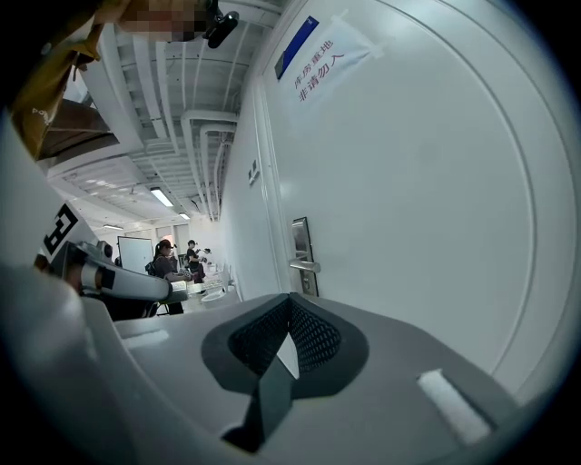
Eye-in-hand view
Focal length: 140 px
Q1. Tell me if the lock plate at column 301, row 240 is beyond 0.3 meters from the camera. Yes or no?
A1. Yes

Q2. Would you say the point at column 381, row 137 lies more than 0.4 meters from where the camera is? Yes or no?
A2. No

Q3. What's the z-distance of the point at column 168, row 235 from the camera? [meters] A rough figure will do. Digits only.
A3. 4.03

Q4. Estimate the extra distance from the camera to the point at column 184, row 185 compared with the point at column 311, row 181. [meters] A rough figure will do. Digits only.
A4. 1.92

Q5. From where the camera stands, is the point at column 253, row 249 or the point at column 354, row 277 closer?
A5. point at column 354, row 277

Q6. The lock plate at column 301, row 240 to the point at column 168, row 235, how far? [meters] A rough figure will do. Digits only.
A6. 5.77

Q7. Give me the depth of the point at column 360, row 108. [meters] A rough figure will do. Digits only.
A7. 0.19

